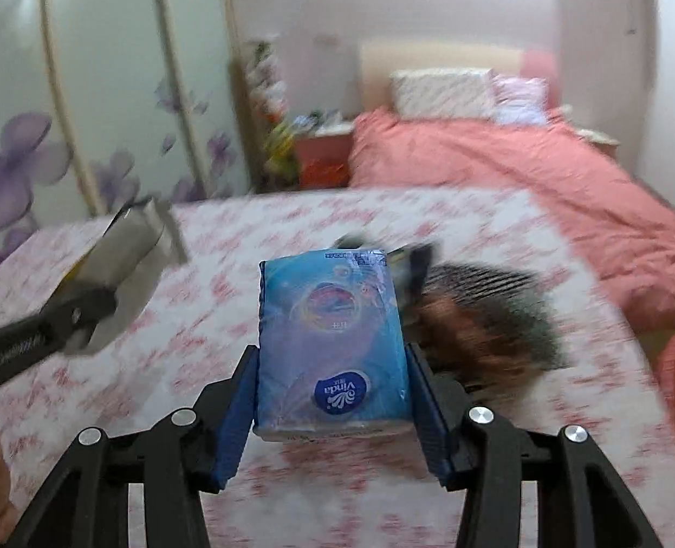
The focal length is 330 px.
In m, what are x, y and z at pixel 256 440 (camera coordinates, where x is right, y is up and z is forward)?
(-0.057, -0.117, 0.210)

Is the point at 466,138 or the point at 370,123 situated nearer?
the point at 466,138

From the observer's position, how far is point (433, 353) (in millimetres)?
203

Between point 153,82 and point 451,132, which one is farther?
point 451,132

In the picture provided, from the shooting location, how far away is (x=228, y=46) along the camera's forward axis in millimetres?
1895

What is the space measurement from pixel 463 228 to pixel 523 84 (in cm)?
220.3

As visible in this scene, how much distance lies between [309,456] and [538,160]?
164.3 centimetres

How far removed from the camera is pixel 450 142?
1.570 m

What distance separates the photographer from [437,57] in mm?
1859

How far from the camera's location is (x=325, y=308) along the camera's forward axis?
118 mm

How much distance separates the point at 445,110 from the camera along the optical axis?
6.167 feet

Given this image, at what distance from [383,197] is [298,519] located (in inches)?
17.14

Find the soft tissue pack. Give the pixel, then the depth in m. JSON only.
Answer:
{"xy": [332, 339], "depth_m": 0.111}

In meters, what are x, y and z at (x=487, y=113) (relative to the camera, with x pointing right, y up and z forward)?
(0.980, 1.045, 1.852)

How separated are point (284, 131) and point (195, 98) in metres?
0.741

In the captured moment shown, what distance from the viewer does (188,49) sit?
4.676 feet

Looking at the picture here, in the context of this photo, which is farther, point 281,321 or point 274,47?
point 274,47

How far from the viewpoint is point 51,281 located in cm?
42.3
